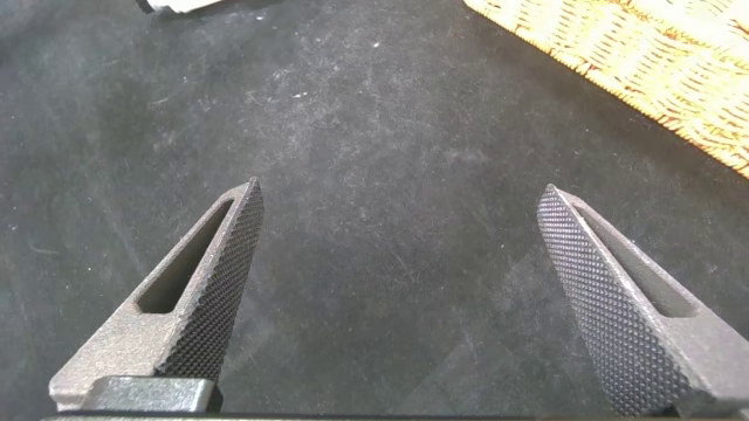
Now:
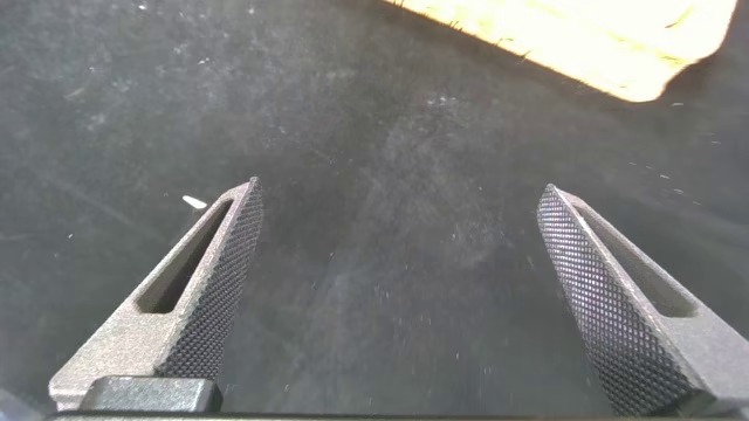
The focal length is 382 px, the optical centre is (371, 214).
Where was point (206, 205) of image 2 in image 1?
hidden
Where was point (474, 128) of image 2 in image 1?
hidden
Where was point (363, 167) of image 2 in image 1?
[457, 305]
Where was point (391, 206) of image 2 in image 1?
[482, 385]
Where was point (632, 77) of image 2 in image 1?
out of view
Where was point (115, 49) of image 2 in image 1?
[214, 61]
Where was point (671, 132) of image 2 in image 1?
out of view
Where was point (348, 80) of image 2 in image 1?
[474, 165]
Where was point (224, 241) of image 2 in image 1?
on the gripper
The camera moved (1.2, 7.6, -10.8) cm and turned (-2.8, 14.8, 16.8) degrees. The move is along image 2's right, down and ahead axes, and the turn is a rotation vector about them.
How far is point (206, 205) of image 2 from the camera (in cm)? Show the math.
In image 1: hidden, so can't triangulate
Depth by eye ≈ 33.0 cm
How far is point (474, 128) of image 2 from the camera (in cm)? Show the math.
In image 1: hidden, so can't triangulate
Depth by eye ≈ 35.1 cm
